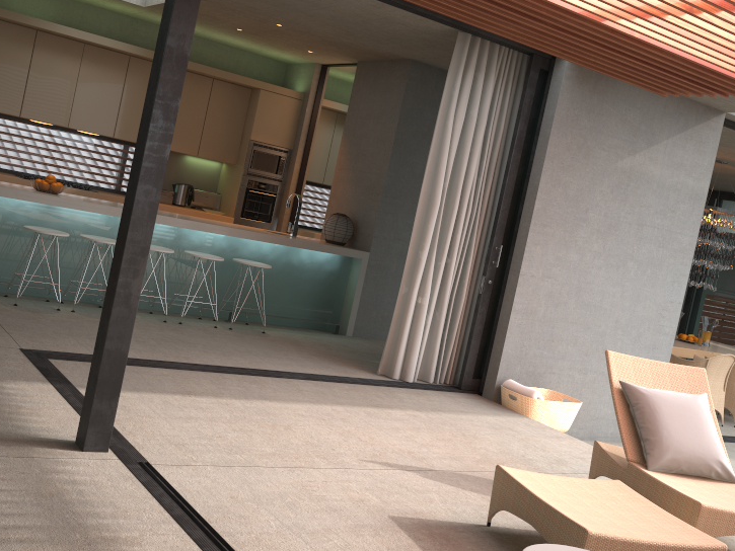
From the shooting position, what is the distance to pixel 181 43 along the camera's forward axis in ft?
12.9

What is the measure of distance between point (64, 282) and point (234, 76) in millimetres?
3676

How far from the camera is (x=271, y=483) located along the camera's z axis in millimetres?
4279

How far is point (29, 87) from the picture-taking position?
925 centimetres

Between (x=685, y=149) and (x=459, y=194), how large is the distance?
8.00ft

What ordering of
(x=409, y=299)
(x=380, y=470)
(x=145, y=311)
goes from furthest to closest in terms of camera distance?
1. (x=145, y=311)
2. (x=409, y=299)
3. (x=380, y=470)

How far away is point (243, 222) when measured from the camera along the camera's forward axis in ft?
35.2

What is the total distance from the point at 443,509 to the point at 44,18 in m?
7.56

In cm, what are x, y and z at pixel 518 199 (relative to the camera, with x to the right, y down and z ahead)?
(129, -66, 774)

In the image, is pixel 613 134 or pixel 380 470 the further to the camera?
pixel 613 134

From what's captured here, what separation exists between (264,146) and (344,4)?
366 cm

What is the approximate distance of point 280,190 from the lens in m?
10.9

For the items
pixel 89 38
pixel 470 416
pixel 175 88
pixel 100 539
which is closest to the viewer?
pixel 100 539

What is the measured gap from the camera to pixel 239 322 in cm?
870

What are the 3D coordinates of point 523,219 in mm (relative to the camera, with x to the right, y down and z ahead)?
(1309, -478, 7628)

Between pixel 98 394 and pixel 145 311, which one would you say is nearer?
pixel 98 394

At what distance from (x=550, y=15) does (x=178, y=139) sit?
5.79 meters

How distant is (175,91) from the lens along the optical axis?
3.97 m

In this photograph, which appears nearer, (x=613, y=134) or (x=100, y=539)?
(x=100, y=539)

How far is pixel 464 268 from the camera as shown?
776cm

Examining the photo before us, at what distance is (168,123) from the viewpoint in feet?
13.1

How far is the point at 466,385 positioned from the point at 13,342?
3.76 metres

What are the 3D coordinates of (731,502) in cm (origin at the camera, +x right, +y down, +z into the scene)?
(186, 116, 481)
